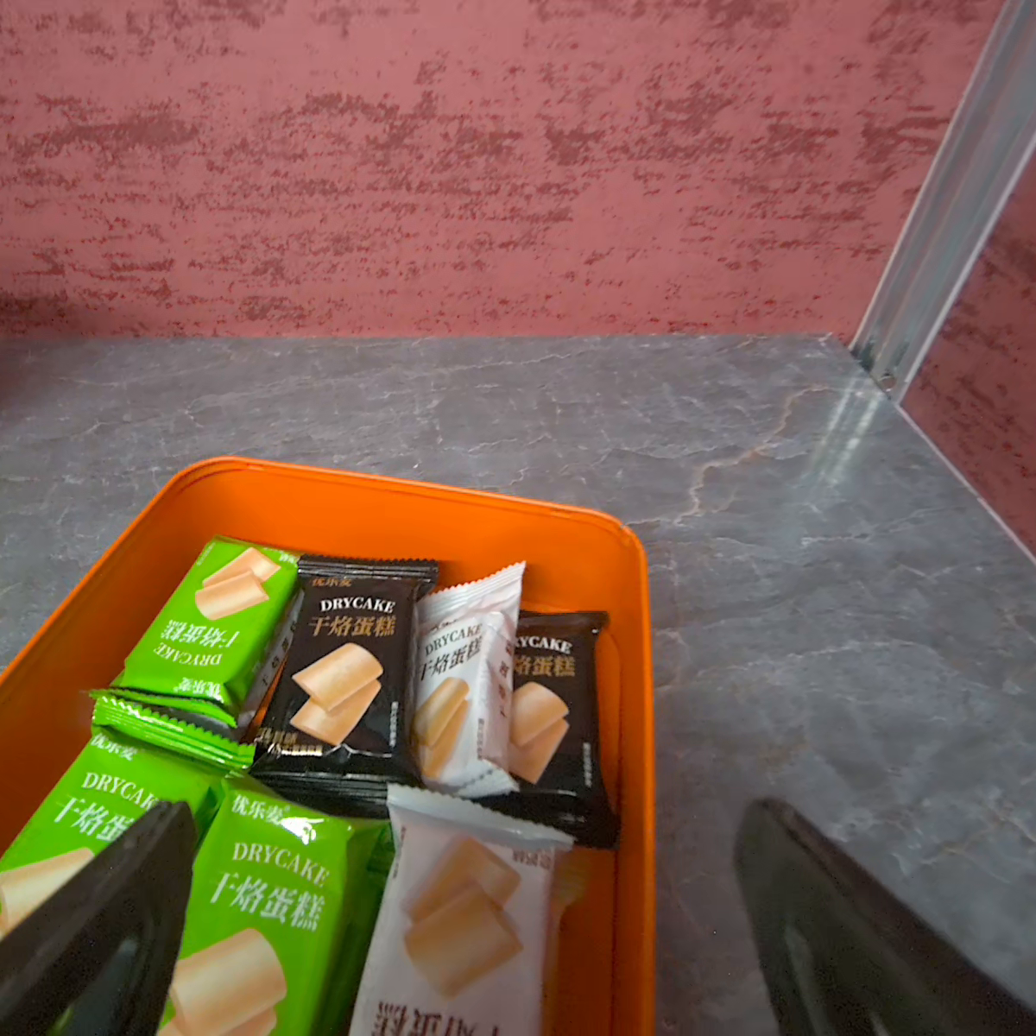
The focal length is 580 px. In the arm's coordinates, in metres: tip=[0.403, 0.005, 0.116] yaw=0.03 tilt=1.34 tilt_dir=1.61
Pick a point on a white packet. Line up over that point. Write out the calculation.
White packet: pixel (459, 944)
Where the gripper would land: (471, 981)
Gap right in the picture ~ -0.003 m
Gap up in the picture ~ 0.007 m
Picture right, in the arm's axes = (cos(yaw), sin(yaw)) = (cos(0.03), sin(0.03)) = (1.000, 0.030)
Picture up, in the arm's axes = (-sin(yaw), cos(yaw)) = (-0.030, 1.000)
Move = gap right * picture right + gap up * picture up = -0.003 * (1.000, 0.030) + 0.007 * (-0.030, 1.000) = (-0.003, 0.007) m
Target = tip + move = (0.403, 0.005) + (-0.003, 0.007) = (0.400, 0.012) m
Distance to move = sqrt((-0.003)**2 + 0.007**2) = 0.008 m
Lined up to begin with (within 0.02 m)? 0.008 < 0.02, so yes
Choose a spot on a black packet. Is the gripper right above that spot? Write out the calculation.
Black packet: pixel (568, 804)
Where the gripper would land: (471, 981)
Gap right in the picture ~ 0.031 m
Gap up in the picture ~ 0.048 m
Picture right, in the arm's axes = (cos(yaw), sin(yaw)) = (cos(0.03), sin(0.03)) = (1.000, 0.030)
Picture up, in the arm's axes = (-sin(yaw), cos(yaw)) = (-0.030, 1.000)
Move = gap right * picture right + gap up * picture up = 0.031 * (1.000, 0.030) + 0.048 * (-0.030, 1.000) = (0.030, 0.049) m
Target = tip + move = (0.403, 0.005) + (0.030, 0.049) = (0.433, 0.054) m
Distance to move = sqrt(0.030**2 + 0.049**2) = 0.057 m
Lined up (within 0.02 m)? 0.057 >= 0.02, so no
